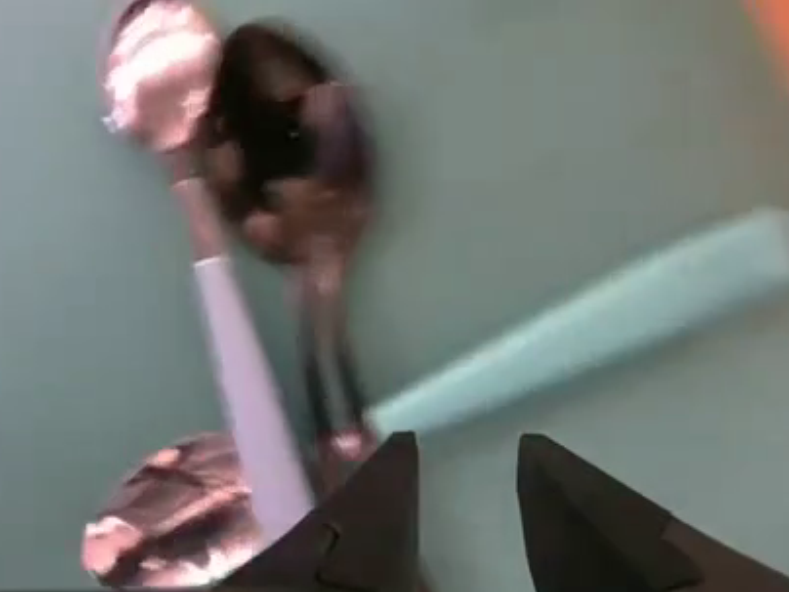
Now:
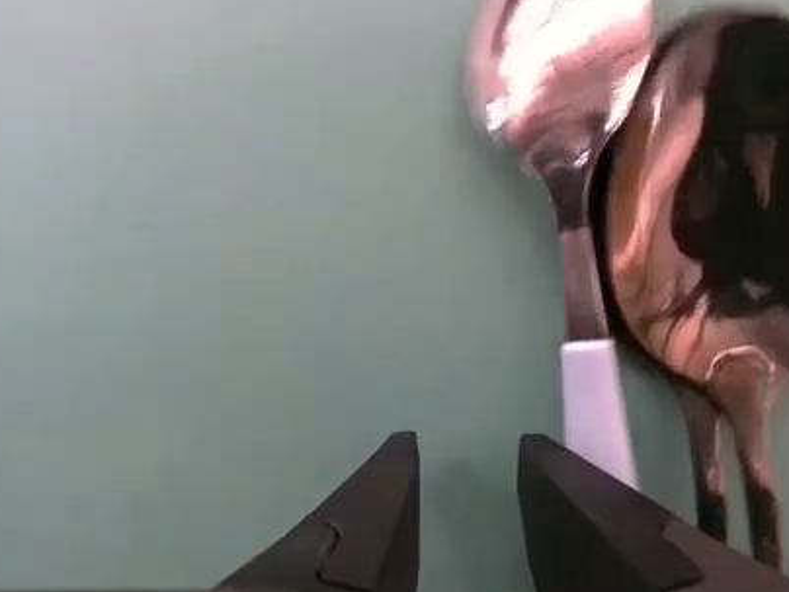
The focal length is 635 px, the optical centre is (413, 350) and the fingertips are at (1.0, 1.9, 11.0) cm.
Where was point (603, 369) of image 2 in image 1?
[228, 281]
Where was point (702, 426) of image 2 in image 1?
[304, 308]
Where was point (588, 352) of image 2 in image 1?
[213, 265]
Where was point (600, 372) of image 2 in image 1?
[227, 285]
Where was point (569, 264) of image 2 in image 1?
[192, 210]
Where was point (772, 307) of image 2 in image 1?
[326, 193]
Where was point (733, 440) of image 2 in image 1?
[325, 318]
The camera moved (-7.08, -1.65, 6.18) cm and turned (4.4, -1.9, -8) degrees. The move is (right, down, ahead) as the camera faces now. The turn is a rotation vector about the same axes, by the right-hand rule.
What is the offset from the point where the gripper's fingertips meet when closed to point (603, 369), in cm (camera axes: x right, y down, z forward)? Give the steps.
Same point in image 1: (228, 281)
Lens distortion: small
Corrected for the turn = (228, 281) rotated by (-4.4, 1.9, 8) degrees = (260, 307)
Shift in x = 260 - 603 = -343 px
Pixels from centre = 260 - 413 = -153 px
Depth = (focal length × move right - pixels from centre × move ahead) / shift = (635 × (-7.08) - (-153) × 6.18) / (-343) = (-4495.8 - (-945.54)) / (-343) = -3550.26 / (-343) = 10.4 cm
Right of the camera = (x - centre x) × depth / focal length = (603 - 413) × 10.4 / 635 = 3.1 cm
Down from the camera = (y - centre y) × depth / focal length = (369 - 350) × 10.4 / 635 = 0.3 cm
From the fingertips = (right, down, depth) - fingertips = (3.1, 0.3, 10.4) - (1.0, 1.9, 11.0) = (2.1, -1.6, -0.6) cm
Between the fingers? maybe
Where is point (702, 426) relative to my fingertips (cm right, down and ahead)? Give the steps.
Same point in image 1: (304, 308)
Lens distortion: small
Corrected for the turn = (304, 308) rotated by (-4.4, 1.9, 8) degrees = (329, 344)
Shift in x = 329 - 702 = -373 px
Pixels from centre = 329 - 413 = -84 px
Depth = (focal length × move right - pixels from centre × move ahead) / shift = (635 × (-7.08) - (-84) × 6.18) / (-373) = (-4495.8 - (-519.12)) / (-373) = -3976.68 / (-373) = 10.7 cm
Right of the camera = (x - centre x) × depth / focal length = (702 - 413) × 10.7 / 635 = 4.9 cm
Down from the camera = (y - centre y) × depth / focal length = (426 - 350) × 10.7 / 635 = 1.3 cm
From the fingertips = (right, down, depth) - fingertips = (4.9, 1.3, 10.7) - (1.0, 1.9, 11.0) = (3.9, -0.6, -0.3) cm
Between the fingers? maybe
